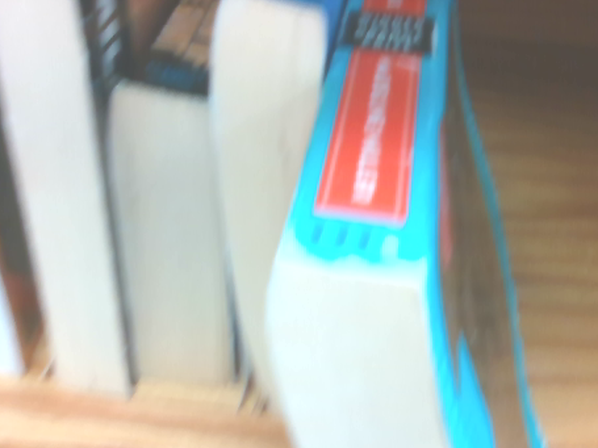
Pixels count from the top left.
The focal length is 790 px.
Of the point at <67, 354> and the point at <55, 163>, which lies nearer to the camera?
The point at <55, 163>.

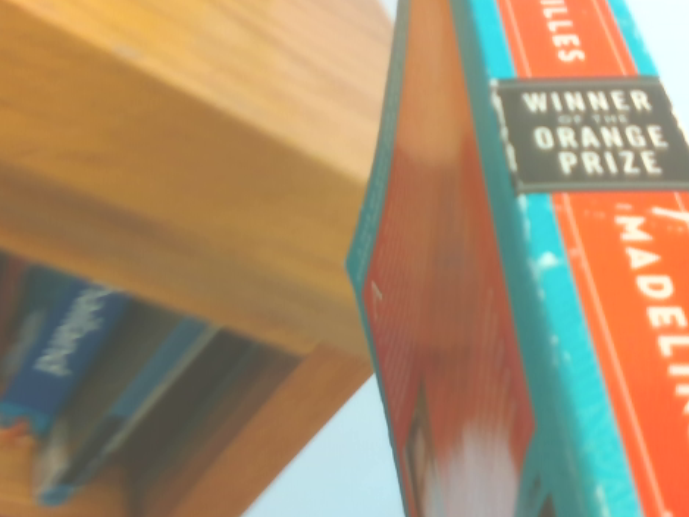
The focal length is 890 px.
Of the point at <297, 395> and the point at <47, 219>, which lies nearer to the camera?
The point at <47, 219>.

